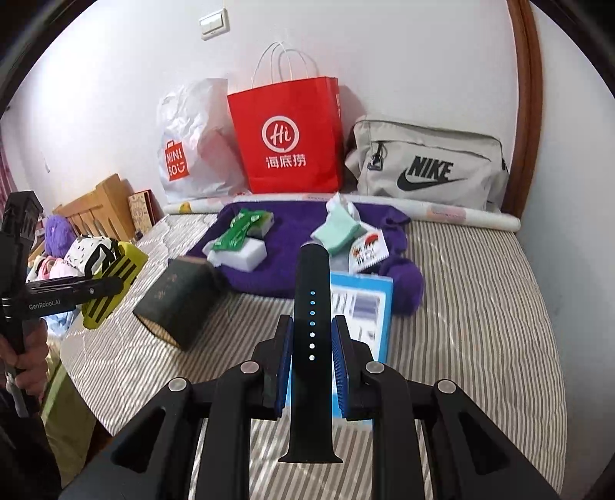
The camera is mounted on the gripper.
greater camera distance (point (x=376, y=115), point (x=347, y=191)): point (x=347, y=191)
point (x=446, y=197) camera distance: 40.0 cm
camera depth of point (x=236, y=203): 48.3 cm
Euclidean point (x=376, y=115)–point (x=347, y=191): 19.5 cm
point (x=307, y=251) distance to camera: 15.2 cm
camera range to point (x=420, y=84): 39.5 cm
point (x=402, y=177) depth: 41.9 cm
